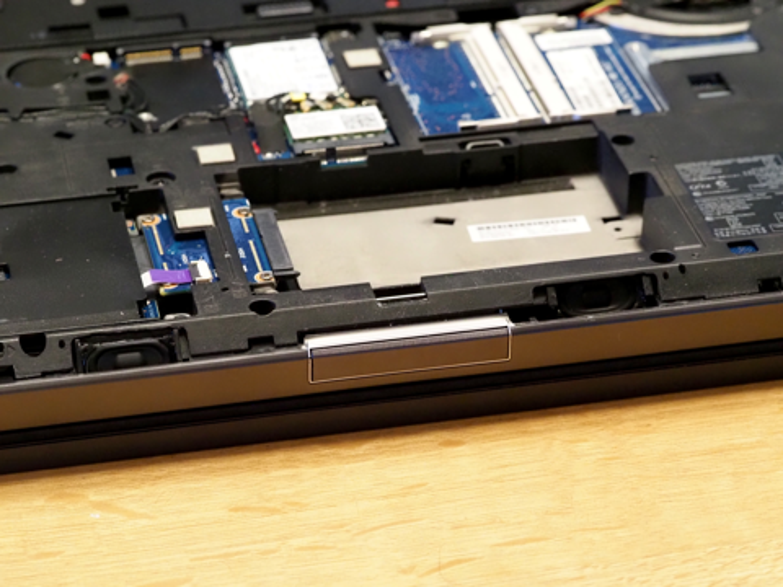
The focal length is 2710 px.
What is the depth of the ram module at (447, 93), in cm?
86.5
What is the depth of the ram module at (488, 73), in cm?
85.9
